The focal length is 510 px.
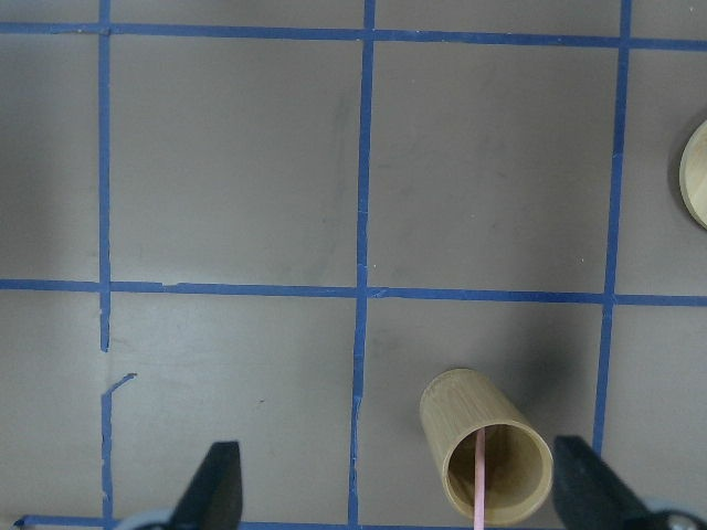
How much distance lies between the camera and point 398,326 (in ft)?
1.623

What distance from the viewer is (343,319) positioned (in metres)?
0.494

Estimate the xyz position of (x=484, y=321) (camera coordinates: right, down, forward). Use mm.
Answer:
(124, 55, 495)

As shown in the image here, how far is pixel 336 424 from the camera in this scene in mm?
503

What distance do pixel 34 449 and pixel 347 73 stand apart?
474 mm

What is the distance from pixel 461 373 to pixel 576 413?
4.92 inches

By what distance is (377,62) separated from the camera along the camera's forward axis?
47.3 centimetres

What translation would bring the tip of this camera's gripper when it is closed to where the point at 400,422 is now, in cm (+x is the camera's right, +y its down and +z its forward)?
(3.2, 9.6, 34.3)

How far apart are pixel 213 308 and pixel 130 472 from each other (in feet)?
0.605

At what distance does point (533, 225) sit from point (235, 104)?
301 millimetres

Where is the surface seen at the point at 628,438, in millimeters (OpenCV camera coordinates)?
(269, 172, 506)

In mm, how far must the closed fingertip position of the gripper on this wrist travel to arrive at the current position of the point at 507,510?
279

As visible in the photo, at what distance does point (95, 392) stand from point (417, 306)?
0.323m

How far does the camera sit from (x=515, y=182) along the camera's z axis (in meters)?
0.483

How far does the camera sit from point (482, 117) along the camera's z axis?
0.478 meters

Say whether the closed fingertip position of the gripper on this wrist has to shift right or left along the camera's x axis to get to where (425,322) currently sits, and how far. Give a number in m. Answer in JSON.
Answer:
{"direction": "right", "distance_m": 0.056}

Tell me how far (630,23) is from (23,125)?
570mm

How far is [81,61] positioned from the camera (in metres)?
0.471

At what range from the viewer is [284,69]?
473 mm

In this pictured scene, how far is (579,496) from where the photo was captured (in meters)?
0.128

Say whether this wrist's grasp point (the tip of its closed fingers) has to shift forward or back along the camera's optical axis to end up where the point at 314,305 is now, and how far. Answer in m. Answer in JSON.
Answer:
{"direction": "forward", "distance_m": 0.332}

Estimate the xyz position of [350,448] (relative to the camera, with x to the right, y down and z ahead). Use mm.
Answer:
(-5, 181, 505)
